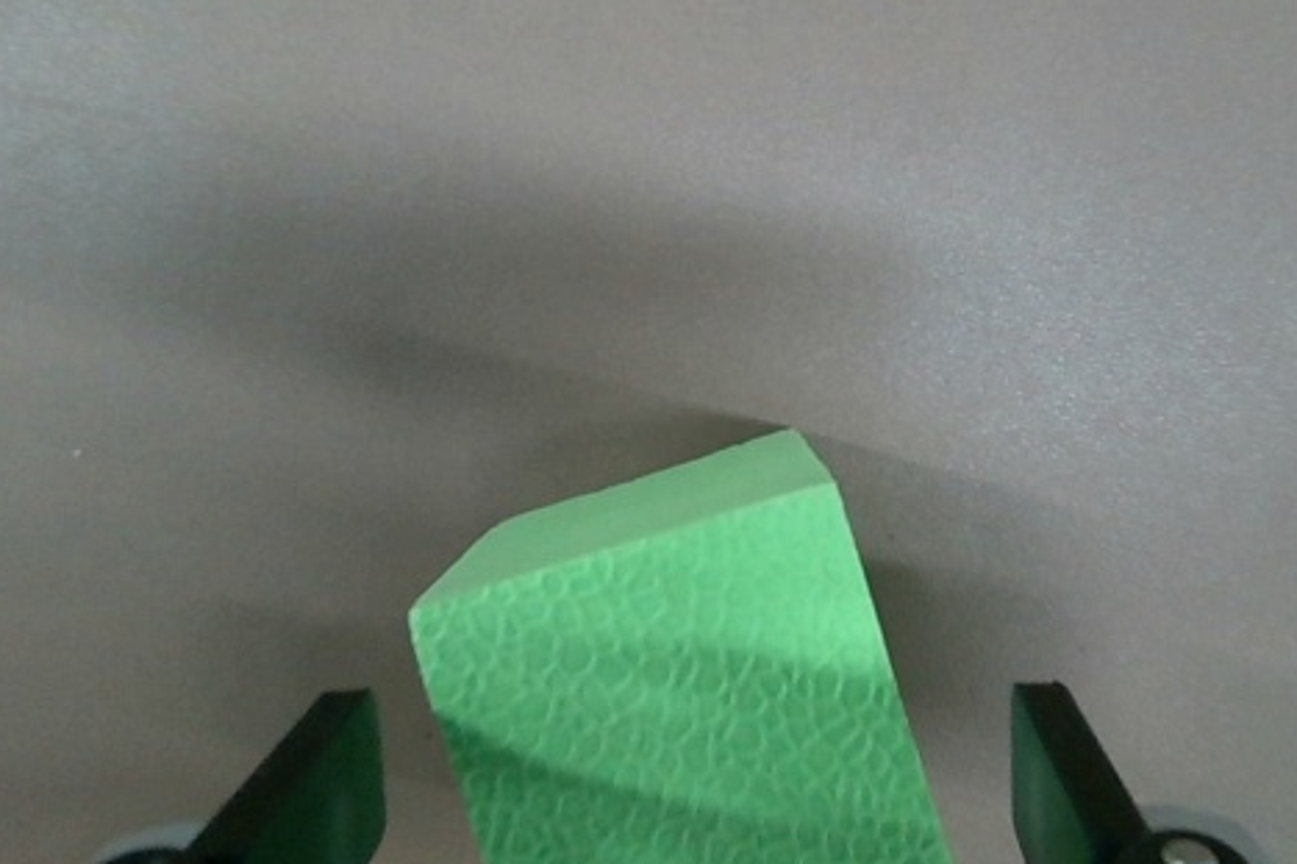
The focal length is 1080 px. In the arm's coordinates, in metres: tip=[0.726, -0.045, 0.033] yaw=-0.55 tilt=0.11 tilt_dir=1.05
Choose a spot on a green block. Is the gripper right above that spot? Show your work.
Green block: at (681, 737)
Going straight down, the gripper lands at: (699, 701)
Error right in the image ≈ -0.001 m
Error up in the image ≈ 0.005 m (as if seen from straight overhead; perspective puts the point's pixel below the landing spot)
Image right, in the arm's axes = (cos(yaw), sin(yaw)) = (cos(-0.55), sin(-0.55)) = (0.853, -0.523)
Image up, in the arm's axes = (-sin(yaw), cos(yaw)) = (0.523, 0.853)
Move = error right × image right + error up × image up = -0.001 × (0.853, -0.523) + 0.005 × (0.523, 0.853) = (0.002, 0.005) m
New position = tip + move = (0.726, -0.045) + (0.002, 0.005) = (0.728, -0.040) m
Distance to move = √(0.002² + 0.005²) = 0.005 m
Lined up (within 0.02 m)? 0.005 < 0.02, so yes
